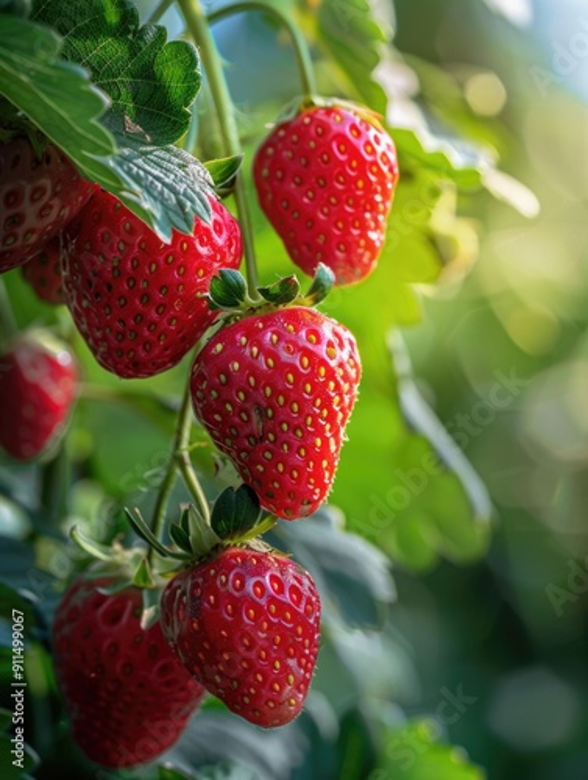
Does the ripe red strawberry at x=279, y=403 measure less than 0.04 metres from side to side? Yes or no? yes
What's the overall length of the green sepal at x=150, y=535? 0.014 metres
How far off is the strawberry calyx at x=209, y=535 from whoever took this picture? 0.371 metres
Depth of the ripe red strawberry at x=279, y=403 from the viewer? 0.358 metres
